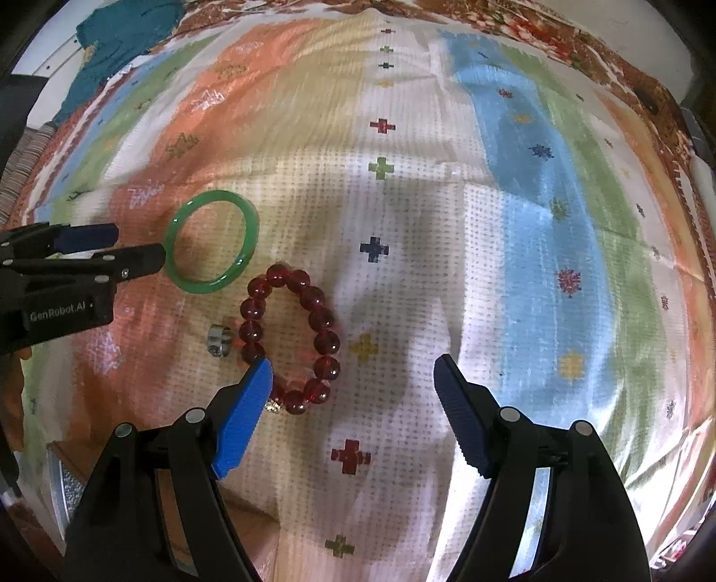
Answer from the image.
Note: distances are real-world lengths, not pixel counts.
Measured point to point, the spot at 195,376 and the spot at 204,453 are nine centimetres apart.
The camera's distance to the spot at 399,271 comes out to fifteen centimetres.
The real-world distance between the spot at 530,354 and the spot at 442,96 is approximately twenty-three centimetres.
